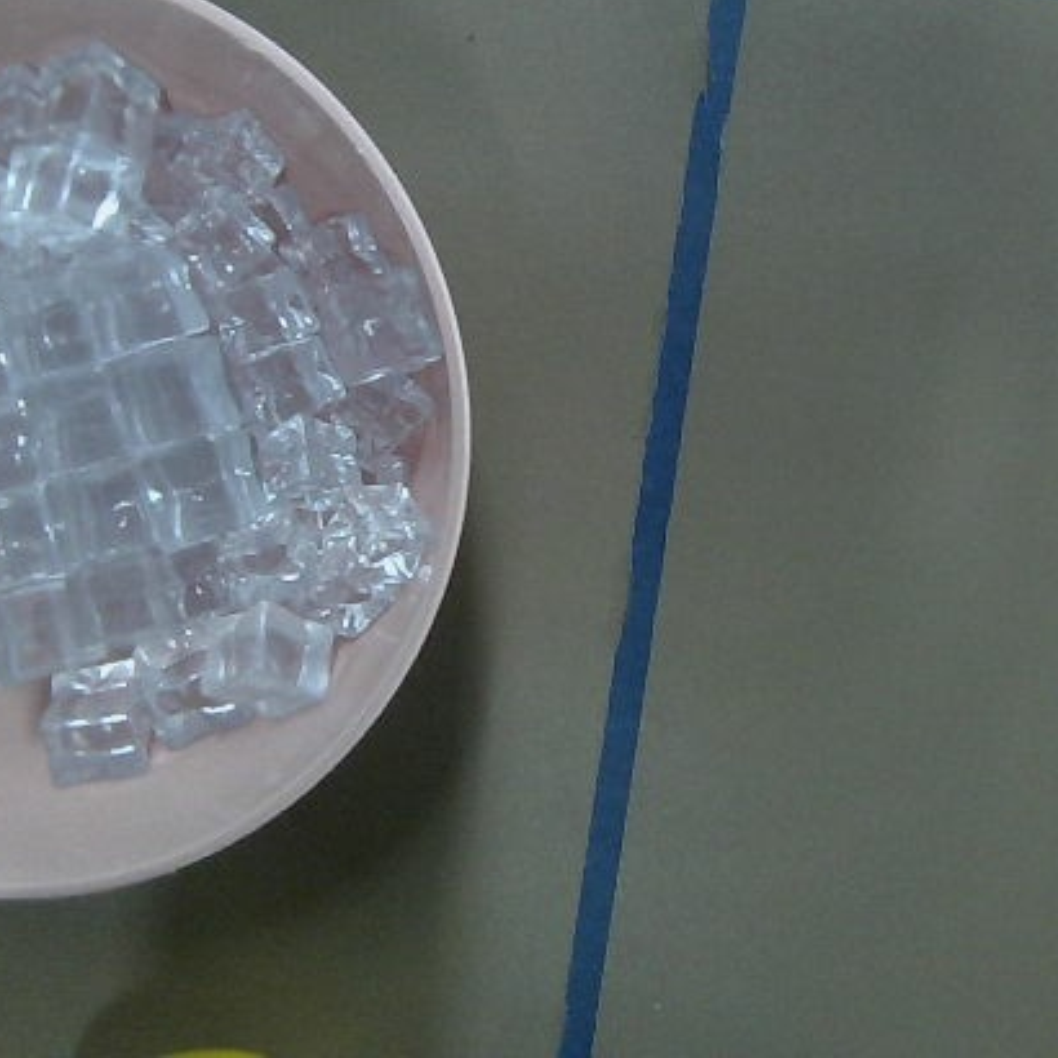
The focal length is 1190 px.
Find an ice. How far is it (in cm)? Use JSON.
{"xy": [96, 723], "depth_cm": 30.3}
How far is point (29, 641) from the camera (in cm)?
29.7
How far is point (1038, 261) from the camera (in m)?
0.342
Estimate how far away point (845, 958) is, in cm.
35.1
